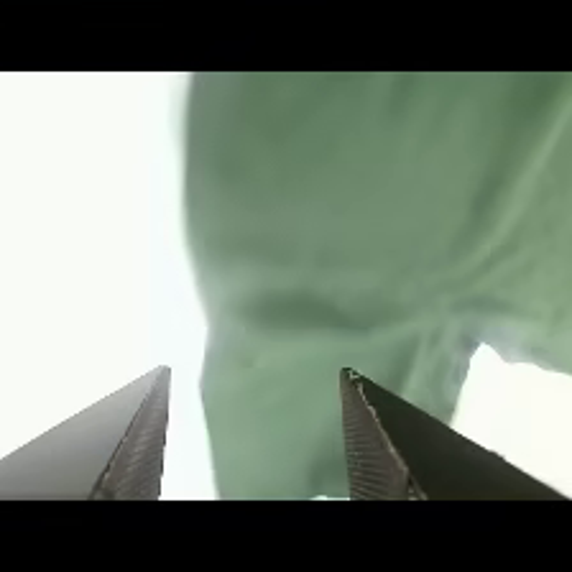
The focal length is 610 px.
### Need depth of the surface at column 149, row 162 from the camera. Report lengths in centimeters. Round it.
Approx. 20 cm

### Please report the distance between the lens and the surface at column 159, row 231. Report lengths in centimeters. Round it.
Approx. 22 cm

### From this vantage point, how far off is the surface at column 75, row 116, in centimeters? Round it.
Approx. 18 cm

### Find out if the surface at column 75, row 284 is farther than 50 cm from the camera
No

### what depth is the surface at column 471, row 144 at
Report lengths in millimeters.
Approx. 269 mm

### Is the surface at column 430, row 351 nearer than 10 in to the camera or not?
No

